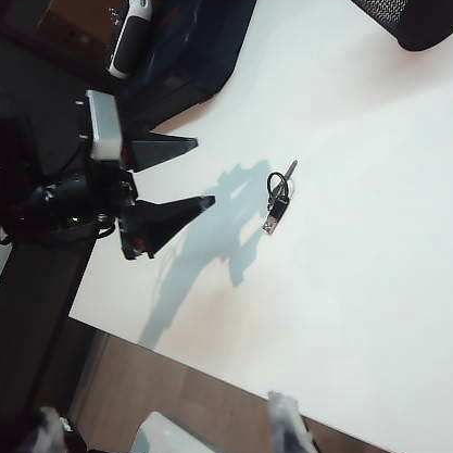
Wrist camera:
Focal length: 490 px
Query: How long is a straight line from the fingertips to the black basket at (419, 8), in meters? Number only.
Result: 0.430
